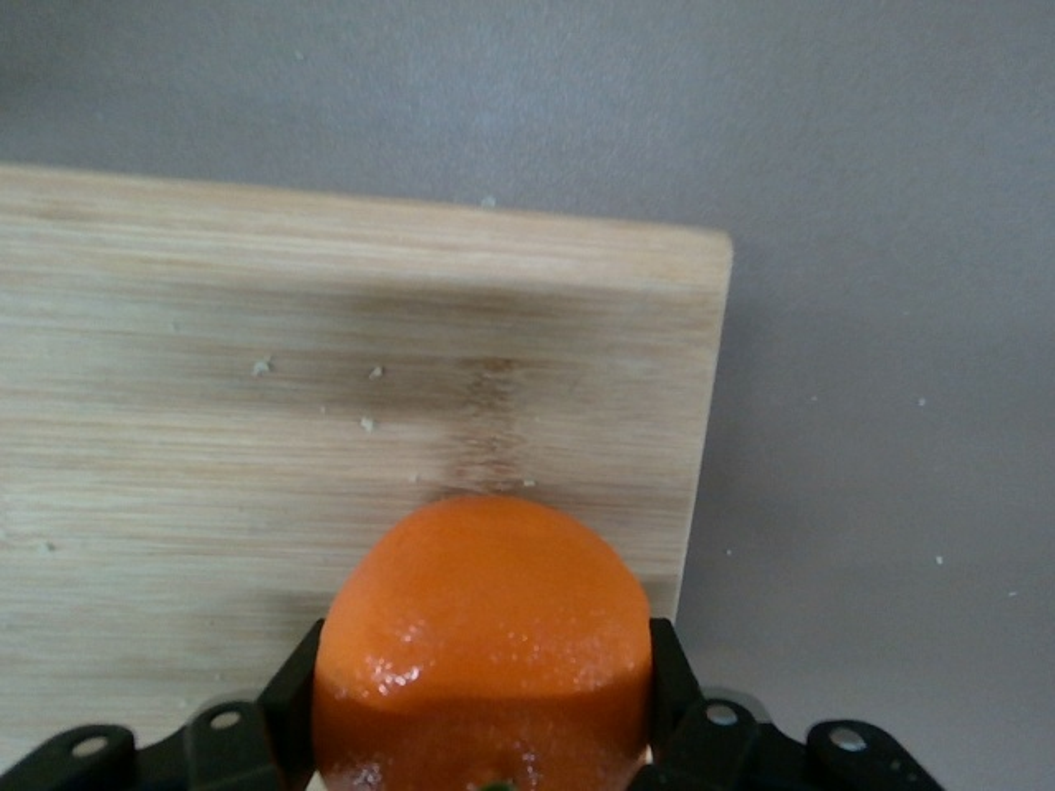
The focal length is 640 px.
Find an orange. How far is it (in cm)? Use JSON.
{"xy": [485, 650], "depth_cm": 11.4}
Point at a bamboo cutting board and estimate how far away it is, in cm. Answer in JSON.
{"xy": [248, 371], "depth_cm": 15.0}
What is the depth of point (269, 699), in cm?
12.0
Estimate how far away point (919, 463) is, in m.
0.189
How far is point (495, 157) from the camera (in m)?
0.156
